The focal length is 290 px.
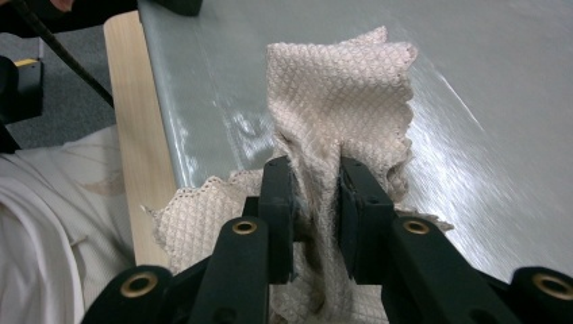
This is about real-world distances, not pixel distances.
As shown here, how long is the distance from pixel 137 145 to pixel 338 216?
326mm

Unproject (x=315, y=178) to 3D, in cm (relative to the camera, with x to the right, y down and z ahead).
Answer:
(1.0, 0.5, 9.4)

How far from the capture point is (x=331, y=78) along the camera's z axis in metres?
0.10

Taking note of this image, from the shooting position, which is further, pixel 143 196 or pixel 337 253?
pixel 143 196

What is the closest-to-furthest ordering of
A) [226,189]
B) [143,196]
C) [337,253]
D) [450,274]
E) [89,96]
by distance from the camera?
[450,274] < [337,253] < [226,189] < [143,196] < [89,96]

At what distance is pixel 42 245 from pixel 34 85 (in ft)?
3.93

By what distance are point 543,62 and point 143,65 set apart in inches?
19.09

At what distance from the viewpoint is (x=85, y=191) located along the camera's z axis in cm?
36.7

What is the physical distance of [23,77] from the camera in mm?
1170

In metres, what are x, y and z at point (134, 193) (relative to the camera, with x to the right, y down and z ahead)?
(-0.166, 0.034, 0.322)

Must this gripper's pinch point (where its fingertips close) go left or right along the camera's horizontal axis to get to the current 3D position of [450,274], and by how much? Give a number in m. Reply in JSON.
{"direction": "right", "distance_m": 0.022}

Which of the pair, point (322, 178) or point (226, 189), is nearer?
point (322, 178)

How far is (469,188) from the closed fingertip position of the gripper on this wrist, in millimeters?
202

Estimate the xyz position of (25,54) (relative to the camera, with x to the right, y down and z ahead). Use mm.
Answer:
(-1125, -468, 1260)

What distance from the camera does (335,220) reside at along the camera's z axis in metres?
0.09

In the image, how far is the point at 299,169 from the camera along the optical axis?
9.9 centimetres

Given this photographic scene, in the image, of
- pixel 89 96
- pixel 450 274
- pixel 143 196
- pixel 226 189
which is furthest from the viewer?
pixel 89 96

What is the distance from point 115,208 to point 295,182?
357 millimetres

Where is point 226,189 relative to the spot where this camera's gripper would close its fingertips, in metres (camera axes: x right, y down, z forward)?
(-0.034, 0.003, 0.014)

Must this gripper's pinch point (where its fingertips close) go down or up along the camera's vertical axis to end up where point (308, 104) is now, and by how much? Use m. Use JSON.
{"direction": "up", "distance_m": 0.028}

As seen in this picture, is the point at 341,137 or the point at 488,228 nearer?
the point at 341,137

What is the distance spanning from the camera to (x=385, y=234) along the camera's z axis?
74 mm

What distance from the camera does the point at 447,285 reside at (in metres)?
0.05

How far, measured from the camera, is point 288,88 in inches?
3.92

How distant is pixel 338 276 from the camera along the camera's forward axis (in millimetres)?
90

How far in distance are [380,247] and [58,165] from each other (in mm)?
441

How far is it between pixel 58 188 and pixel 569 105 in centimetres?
57.1
